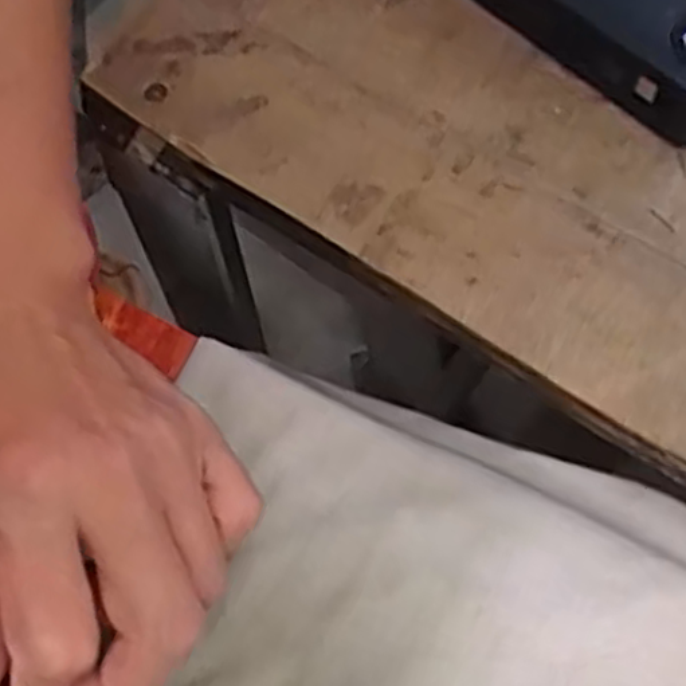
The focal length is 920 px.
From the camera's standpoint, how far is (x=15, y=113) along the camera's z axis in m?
0.279

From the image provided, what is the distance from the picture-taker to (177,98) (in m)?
0.305

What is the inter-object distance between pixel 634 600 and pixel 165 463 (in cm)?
13.6

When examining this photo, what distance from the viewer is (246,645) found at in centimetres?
25.2

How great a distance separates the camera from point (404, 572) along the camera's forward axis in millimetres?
258

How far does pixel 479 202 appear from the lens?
281mm

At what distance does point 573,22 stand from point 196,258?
16.3 centimetres

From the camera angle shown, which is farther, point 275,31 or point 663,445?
point 275,31

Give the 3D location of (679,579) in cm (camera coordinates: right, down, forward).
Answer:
(9.9, 7.0, 26.3)

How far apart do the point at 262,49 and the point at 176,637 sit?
19.4 centimetres

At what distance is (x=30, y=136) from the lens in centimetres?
28.1

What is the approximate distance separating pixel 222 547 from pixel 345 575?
3.8 cm

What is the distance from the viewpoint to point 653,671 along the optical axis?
24.8 cm

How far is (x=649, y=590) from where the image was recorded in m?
0.258

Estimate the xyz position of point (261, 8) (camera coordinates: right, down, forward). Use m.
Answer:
(-0.027, -0.113, 0.318)

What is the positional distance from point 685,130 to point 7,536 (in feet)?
0.727

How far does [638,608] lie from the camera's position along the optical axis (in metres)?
0.255

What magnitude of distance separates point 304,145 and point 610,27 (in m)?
0.100

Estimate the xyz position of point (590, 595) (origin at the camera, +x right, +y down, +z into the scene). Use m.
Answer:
(0.070, 0.072, 0.255)
